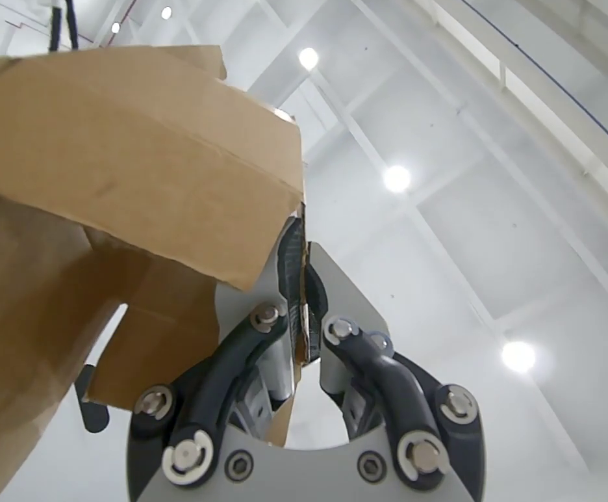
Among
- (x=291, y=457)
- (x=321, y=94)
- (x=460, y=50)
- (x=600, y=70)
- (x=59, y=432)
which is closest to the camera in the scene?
(x=291, y=457)

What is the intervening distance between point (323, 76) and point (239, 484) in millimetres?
6468

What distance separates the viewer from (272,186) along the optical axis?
3.69 inches

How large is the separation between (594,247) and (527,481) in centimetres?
347.6

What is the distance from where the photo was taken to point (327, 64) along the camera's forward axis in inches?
220.71

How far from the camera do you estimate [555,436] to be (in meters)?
4.048

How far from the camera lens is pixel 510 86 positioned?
4.371 meters

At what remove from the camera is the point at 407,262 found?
5103 millimetres

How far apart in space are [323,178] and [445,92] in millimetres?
2399

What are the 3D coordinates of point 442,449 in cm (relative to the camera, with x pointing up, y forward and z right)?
(-4.0, 6.1, 2.8)

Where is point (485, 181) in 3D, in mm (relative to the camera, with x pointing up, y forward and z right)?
(1068, 4704, 2800)

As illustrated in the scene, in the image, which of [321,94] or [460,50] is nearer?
[460,50]

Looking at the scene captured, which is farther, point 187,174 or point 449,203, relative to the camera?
point 449,203

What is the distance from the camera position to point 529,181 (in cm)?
443.2

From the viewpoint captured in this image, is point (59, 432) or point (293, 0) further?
point (293, 0)

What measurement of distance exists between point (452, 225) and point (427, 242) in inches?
18.05

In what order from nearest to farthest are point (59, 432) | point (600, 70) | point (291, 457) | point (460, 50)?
point (291, 457), point (59, 432), point (600, 70), point (460, 50)

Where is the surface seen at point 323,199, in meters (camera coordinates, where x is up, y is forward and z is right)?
(0.941, 5.683, 0.364)

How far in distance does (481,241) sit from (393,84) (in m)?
2.961

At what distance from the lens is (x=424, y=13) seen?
15.837 feet

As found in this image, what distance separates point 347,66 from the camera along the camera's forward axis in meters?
5.438

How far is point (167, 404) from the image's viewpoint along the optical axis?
0.236ft

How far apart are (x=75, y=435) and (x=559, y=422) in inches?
224.44
